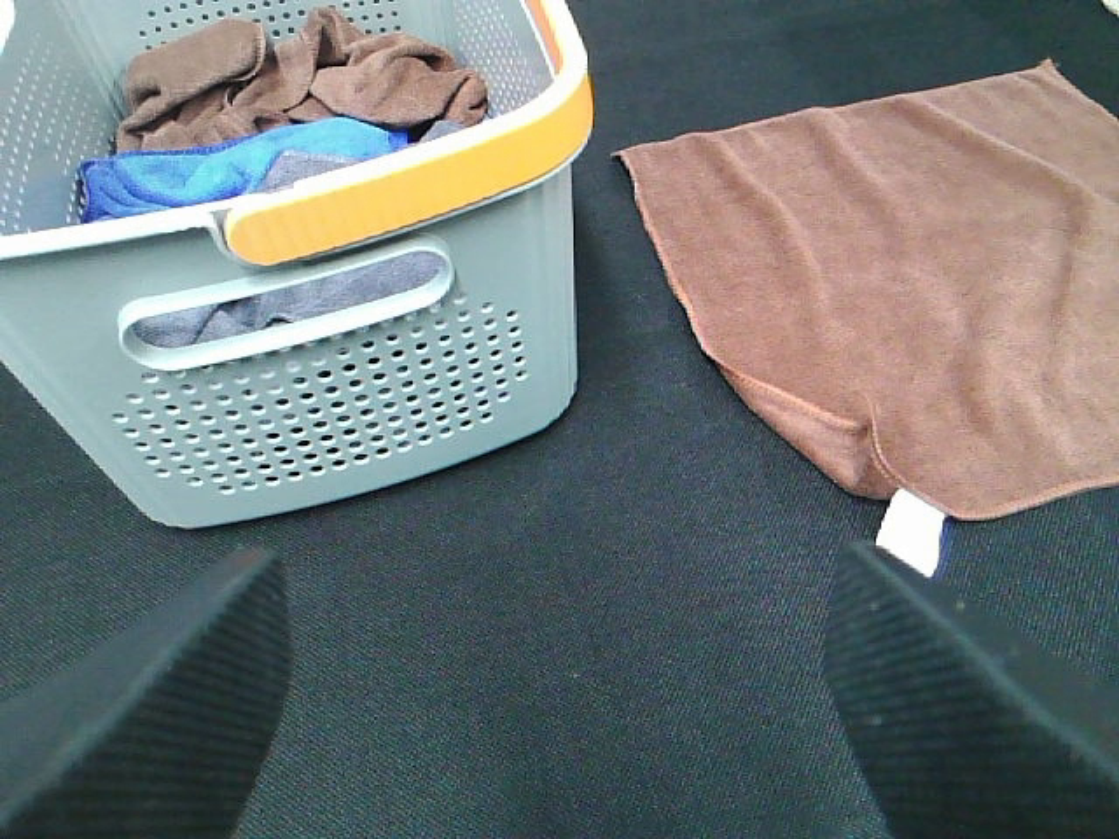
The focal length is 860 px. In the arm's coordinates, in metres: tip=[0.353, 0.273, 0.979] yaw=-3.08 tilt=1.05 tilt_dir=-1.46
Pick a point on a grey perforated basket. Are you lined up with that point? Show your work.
Grey perforated basket: pixel (355, 401)
Where the gripper would land if lowered straight down: below the image
Offset right in the image ≈ -0.098 m
Offset up in the image ≈ 0.178 m
Image right, in the arm's axes = (cos(yaw), sin(yaw)) = (cos(-3.08), sin(-3.08)) = (-0.998, -0.062)
Image up, in the arm's axes = (-sin(yaw), cos(yaw)) = (0.062, -0.998)
Move = offset right × image right + offset up × image up = -0.098 × (-0.998, -0.062) + 0.178 × (0.062, -0.998) = (0.109, -0.172) m
New position = tip + move = (0.353, 0.273) + (0.109, -0.172) = (0.462, 0.101) m
Distance to move = √(0.109² + (-0.172)²) = 0.204 m
Lined up (within 0.02 m)? 0.204 ≥ 0.02, so no
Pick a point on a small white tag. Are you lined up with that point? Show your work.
Small white tag: pixel (911, 528)
Where the gripper would land if lowered straight down: below the image
Offset right in the image ≈ 0.148 m
Offset up in the image ≈ 0.146 m
Image right, in the arm's axes = (cos(yaw), sin(yaw)) = (cos(-3.08), sin(-3.08)) = (-0.998, -0.062)
Image up, in the arm's axes = (-sin(yaw), cos(yaw)) = (0.062, -0.998)
Move = offset right × image right + offset up × image up = 0.148 × (-0.998, -0.062) + 0.146 × (0.062, -0.998) = (-0.139, -0.155) m
New position = tip + move = (0.353, 0.273) + (-0.139, -0.155) = (0.214, 0.118) m
Distance to move = √((-0.139)² + (-0.155)²) = 0.208 m
Lined up (within 0.02 m)? 0.208 ≥ 0.02, so no
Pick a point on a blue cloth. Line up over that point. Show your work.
Blue cloth: pixel (133, 182)
Where the gripper would land if lowered straight down: below the image
Offset right in the image ≈ -0.242 m
Offset up in the image ≈ 0.334 m
Image right, in the arm's axes = (cos(yaw), sin(yaw)) = (cos(-3.08), sin(-3.08)) = (-0.998, -0.062)
Image up, in the arm's axes = (-sin(yaw), cos(yaw)) = (0.062, -0.998)
Move = offset right × image right + offset up × image up = -0.242 × (-0.998, -0.062) + 0.334 × (0.062, -0.998) = (0.262, -0.318) m
New position = tip + move = (0.353, 0.273) + (0.262, -0.318) = (0.615, -0.045) m
Distance to move = √(0.262² + (-0.318)²) = 0.412 m
Lined up before the move (within 0.02 m)? 0.412 ≥ 0.02, so no
